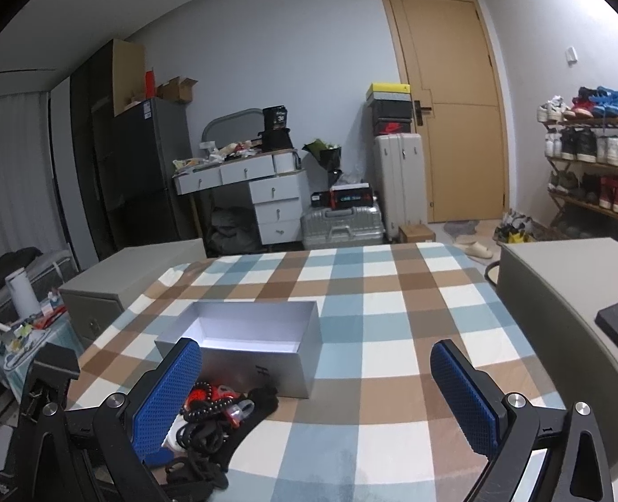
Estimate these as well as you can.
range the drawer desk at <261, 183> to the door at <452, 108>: 1.6 m
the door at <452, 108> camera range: 1.8 m
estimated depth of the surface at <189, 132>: 2.2 m
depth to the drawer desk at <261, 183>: 1.8 m
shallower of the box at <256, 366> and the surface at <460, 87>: the box at <256, 366>
